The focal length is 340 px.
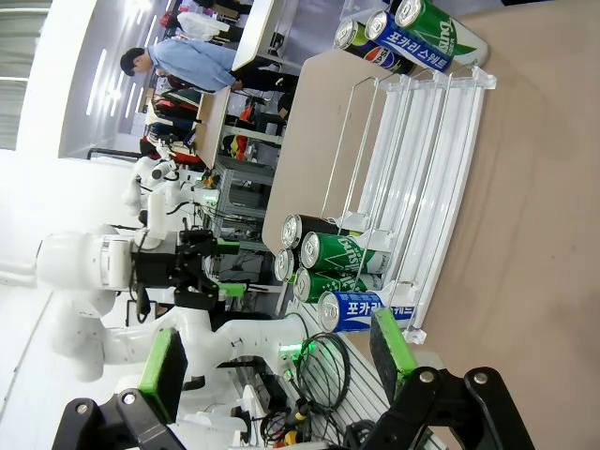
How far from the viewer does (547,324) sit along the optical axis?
285mm

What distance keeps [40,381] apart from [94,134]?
4069 millimetres

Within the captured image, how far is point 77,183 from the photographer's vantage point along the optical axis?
358.2cm

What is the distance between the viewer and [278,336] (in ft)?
3.361

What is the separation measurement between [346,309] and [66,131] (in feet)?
15.127

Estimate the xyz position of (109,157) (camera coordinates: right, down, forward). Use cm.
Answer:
(-271.7, -106.4, 421.2)

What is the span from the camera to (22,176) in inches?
125.83

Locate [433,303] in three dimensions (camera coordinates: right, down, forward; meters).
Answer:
(0.184, 0.098, 0.441)

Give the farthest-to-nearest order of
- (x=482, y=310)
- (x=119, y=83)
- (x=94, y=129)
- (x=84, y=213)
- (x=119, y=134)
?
(x=119, y=134), (x=119, y=83), (x=94, y=129), (x=84, y=213), (x=482, y=310)

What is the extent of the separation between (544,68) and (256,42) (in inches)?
67.31

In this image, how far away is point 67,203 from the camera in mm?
3575

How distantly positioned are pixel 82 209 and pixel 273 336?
3.835 meters

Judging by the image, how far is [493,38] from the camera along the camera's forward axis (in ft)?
1.210

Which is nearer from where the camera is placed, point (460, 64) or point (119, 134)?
point (460, 64)

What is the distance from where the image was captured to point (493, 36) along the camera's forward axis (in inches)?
14.50

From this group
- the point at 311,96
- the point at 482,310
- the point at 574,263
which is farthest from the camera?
the point at 311,96

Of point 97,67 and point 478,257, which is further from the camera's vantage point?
point 97,67

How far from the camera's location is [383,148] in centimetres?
57.2

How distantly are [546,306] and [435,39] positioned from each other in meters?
0.342

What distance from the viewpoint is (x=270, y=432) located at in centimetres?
104.1

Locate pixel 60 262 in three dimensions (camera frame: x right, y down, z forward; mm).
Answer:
(-363, 45, 422)

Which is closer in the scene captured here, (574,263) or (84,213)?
(574,263)

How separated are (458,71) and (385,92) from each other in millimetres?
183
